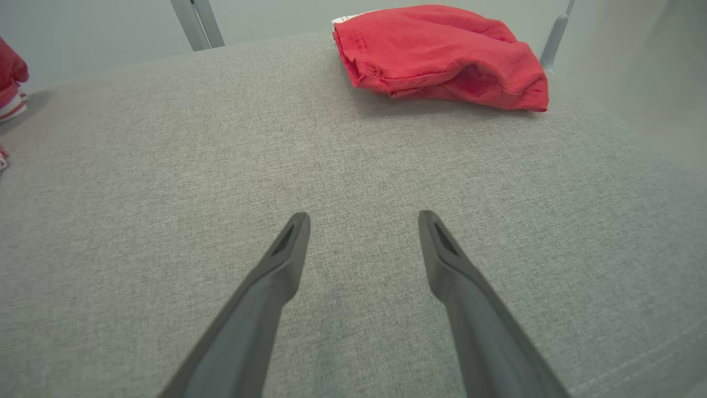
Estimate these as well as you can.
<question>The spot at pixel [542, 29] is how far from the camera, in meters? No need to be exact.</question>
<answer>The camera is separated from the spot at pixel [542, 29] by 0.80 m.</answer>
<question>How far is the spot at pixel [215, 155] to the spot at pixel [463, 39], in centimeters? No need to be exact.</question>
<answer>As the crow flies, the spot at pixel [215, 155] to the spot at pixel [463, 39] is 20 cm.</answer>
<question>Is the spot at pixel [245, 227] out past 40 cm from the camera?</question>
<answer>No</answer>
